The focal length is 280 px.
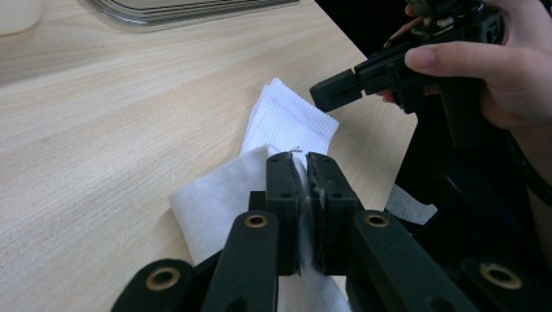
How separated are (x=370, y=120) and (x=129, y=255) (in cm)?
29.5

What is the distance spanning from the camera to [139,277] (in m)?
0.06

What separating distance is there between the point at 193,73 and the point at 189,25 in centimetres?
5.6

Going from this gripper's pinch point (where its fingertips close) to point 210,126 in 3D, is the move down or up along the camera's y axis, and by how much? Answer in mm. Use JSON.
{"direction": "up", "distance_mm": 28}

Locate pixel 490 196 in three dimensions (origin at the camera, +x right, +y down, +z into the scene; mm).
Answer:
(253, 48, 331)

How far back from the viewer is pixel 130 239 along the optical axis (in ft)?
0.45

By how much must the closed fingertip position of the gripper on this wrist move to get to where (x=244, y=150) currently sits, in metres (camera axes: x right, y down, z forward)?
(-0.033, -0.012, 0.090)

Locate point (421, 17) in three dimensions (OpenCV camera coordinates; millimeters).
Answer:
(117, -112, 227)

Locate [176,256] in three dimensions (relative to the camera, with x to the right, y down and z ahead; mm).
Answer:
(-52, 52, 145)

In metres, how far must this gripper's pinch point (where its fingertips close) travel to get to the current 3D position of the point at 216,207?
0.04

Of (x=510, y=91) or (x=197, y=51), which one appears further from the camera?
(x=197, y=51)

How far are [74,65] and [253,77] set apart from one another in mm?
135

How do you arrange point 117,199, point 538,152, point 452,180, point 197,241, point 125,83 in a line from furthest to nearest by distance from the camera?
point 452,180
point 538,152
point 125,83
point 117,199
point 197,241

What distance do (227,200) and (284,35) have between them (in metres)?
0.26

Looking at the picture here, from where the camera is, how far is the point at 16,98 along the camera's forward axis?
14.1 centimetres

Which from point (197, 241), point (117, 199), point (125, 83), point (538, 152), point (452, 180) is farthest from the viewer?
point (452, 180)

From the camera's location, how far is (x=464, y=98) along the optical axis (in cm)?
21.9

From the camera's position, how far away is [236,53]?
0.853ft

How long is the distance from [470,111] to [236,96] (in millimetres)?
188

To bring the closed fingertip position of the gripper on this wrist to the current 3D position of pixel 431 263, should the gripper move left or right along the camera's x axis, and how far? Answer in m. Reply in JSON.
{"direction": "right", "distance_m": 0.021}

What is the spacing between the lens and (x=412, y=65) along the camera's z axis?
193mm

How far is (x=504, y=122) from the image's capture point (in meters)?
0.21

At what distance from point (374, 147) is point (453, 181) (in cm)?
9.8

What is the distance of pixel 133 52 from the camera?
0.640 feet

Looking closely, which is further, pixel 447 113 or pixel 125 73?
pixel 447 113

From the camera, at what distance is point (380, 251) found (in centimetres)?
5.9

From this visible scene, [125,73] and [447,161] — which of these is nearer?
[125,73]
